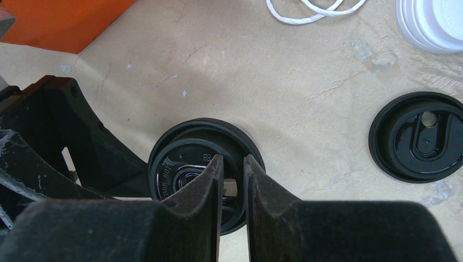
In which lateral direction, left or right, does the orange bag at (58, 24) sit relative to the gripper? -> Left.
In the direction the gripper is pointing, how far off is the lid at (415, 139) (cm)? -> 4.9 cm.
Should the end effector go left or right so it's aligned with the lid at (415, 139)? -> Right.
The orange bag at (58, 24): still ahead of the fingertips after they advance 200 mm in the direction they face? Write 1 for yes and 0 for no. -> 0
